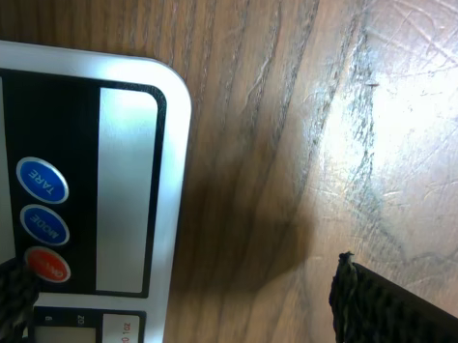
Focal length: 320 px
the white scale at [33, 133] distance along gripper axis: 7 mm
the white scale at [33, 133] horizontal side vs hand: left
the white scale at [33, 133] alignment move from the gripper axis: left: 39 mm, up: 45 mm
